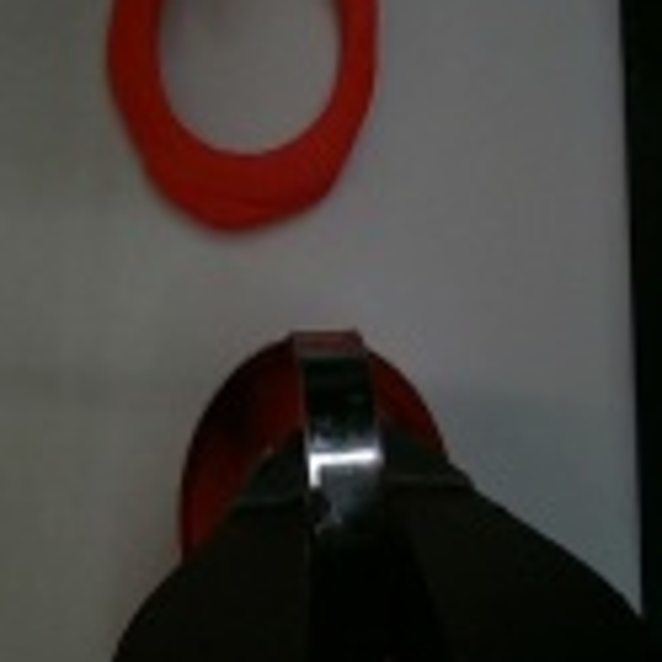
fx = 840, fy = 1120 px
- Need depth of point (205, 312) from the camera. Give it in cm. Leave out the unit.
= 22.8
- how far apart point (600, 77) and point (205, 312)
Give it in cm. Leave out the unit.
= 12.5
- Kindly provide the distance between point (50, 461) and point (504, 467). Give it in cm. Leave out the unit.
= 12.2
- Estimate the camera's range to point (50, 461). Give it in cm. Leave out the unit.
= 21.9
